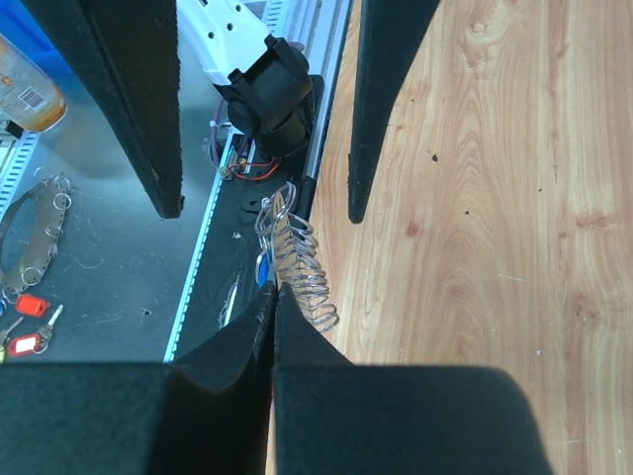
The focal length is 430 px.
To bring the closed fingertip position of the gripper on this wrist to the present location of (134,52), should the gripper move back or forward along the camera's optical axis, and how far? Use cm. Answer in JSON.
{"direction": "back", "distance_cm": 4.7}

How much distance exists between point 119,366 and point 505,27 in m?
0.613

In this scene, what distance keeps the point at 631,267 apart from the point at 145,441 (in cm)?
47.4

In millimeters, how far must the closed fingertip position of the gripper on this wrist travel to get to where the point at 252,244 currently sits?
344

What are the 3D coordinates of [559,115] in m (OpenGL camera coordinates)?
(0.261, 0.132, -0.469)

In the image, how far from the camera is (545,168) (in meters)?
0.450

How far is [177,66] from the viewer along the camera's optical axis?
126 millimetres

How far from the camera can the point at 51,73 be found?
2.241ft

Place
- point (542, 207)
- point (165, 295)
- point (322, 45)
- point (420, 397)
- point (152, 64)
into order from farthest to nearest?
point (322, 45) → point (165, 295) → point (542, 207) → point (152, 64) → point (420, 397)

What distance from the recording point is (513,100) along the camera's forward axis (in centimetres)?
48.7

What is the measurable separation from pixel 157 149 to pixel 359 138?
5.5cm

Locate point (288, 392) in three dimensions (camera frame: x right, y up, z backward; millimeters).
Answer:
(-2, -12, -32)

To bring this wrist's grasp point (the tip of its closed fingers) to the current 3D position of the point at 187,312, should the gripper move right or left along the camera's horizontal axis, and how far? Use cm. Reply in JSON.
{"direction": "left", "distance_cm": 13.3}

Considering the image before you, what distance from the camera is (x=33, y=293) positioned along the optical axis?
1.758ft

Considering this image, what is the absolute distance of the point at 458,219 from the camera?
451mm

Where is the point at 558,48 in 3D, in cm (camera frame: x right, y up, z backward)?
(27.7, 21.7, -49.9)

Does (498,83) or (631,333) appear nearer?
(631,333)

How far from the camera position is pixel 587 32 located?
498 mm

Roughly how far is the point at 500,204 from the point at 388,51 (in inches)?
15.54

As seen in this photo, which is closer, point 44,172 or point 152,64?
point 152,64

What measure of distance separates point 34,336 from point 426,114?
21.64 inches

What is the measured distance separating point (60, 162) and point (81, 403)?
27.54 inches

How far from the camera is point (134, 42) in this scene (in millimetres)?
101

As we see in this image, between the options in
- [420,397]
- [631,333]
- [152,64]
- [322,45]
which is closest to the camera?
[420,397]

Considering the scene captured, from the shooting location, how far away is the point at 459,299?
0.421m

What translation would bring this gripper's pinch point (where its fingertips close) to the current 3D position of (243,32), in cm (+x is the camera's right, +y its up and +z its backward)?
(-5.2, 20.3, -22.8)

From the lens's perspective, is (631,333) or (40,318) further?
(40,318)
